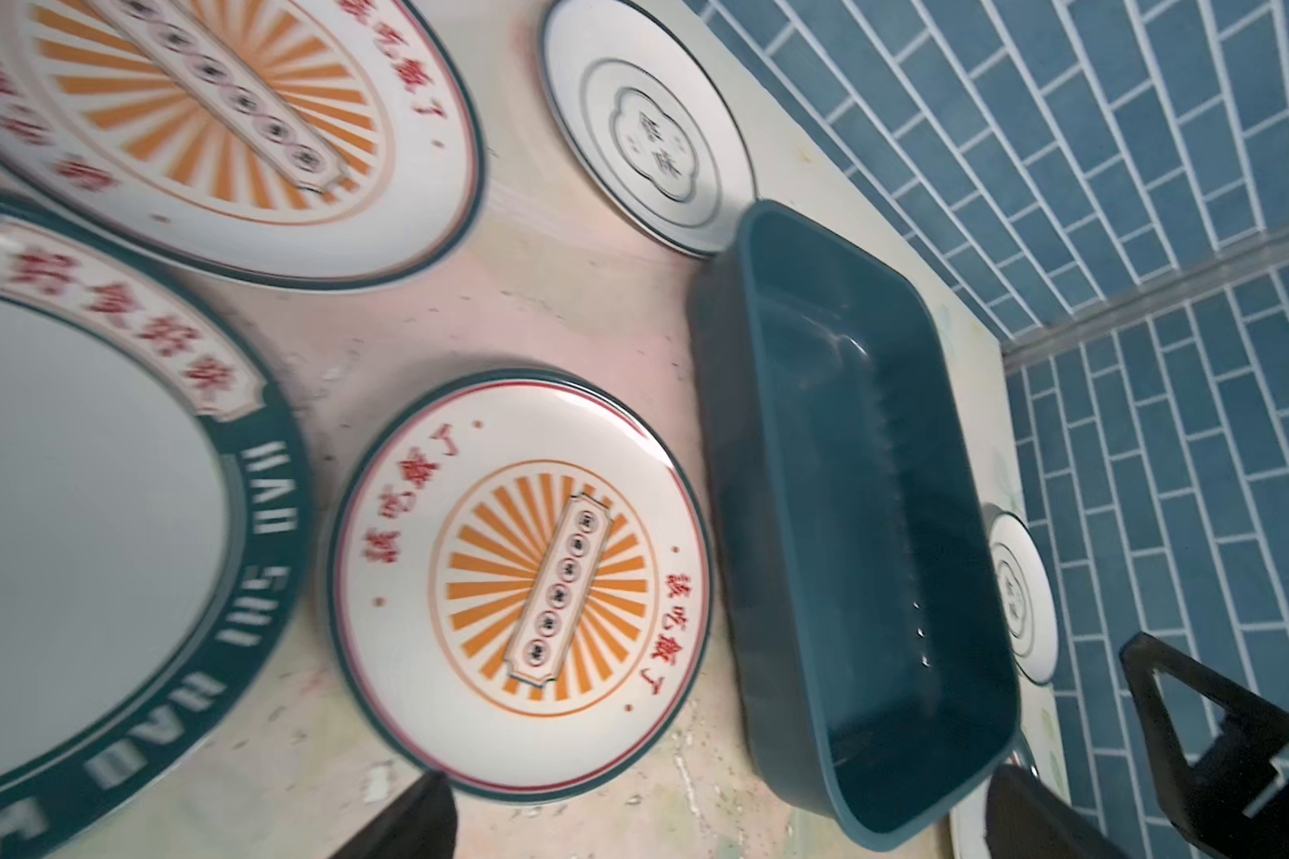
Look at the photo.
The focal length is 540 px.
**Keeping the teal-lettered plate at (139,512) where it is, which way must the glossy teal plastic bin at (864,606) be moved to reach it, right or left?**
left

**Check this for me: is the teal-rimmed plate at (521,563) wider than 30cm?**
Nope.

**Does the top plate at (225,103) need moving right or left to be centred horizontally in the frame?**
right

